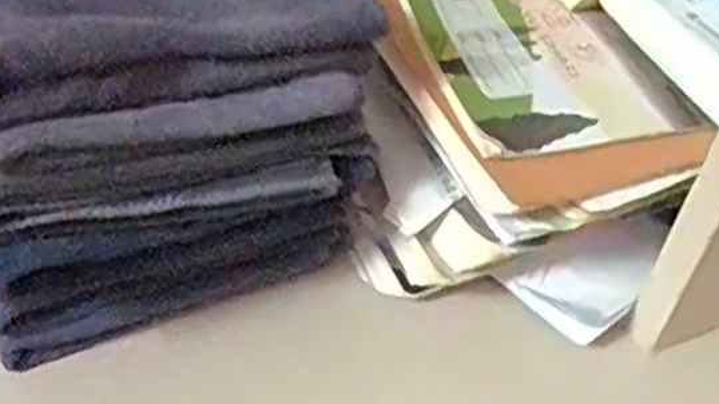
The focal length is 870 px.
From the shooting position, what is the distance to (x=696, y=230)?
14.72 inches

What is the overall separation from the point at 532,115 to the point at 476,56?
4.2 cm

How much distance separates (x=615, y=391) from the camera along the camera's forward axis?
42.1 centimetres

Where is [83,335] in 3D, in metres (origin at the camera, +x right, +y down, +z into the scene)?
(-0.124, 0.060, 0.376)

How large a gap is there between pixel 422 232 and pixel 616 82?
4.40 inches

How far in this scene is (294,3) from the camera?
366mm

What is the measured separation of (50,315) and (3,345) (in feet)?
0.086

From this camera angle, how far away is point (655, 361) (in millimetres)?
424

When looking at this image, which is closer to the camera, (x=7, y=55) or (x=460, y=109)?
(x=7, y=55)

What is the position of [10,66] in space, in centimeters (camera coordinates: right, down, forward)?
(-12.6, -4.9, 30.2)

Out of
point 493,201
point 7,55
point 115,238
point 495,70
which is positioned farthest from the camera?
point 495,70

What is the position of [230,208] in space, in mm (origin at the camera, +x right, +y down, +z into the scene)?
(-54, 2, 361)

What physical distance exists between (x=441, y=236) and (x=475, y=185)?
4.4cm

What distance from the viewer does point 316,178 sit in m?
0.373

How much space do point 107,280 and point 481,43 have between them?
207 millimetres

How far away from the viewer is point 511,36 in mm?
433

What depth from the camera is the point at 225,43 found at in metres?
0.345

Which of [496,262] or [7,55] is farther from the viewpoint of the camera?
[496,262]

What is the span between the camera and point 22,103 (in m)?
0.305

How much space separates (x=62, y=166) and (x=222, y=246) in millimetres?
85

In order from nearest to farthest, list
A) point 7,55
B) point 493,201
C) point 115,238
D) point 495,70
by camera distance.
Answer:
point 7,55 → point 115,238 → point 493,201 → point 495,70

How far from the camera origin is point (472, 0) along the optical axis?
44.7 cm

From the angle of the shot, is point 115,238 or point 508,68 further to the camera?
point 508,68
